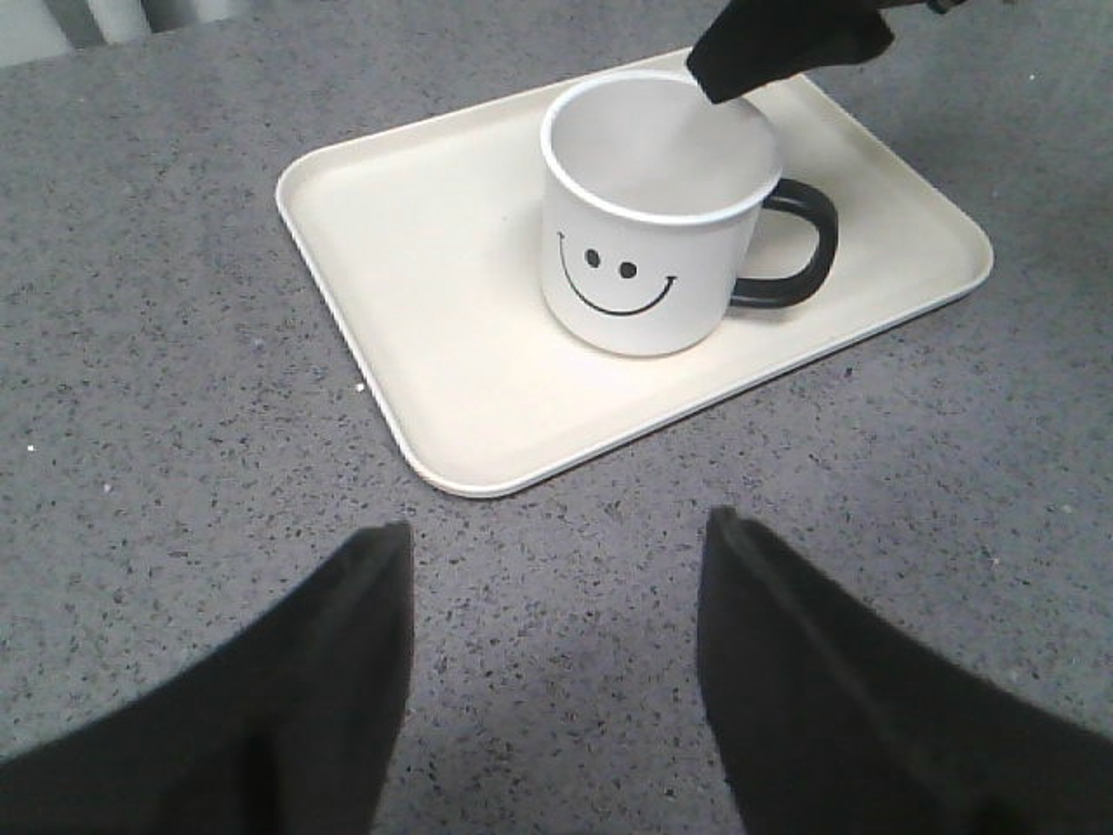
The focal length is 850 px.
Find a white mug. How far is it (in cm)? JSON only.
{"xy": [663, 174], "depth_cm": 38.1}
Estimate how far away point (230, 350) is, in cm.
37.0
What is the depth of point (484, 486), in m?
0.321
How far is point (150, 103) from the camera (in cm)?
47.0
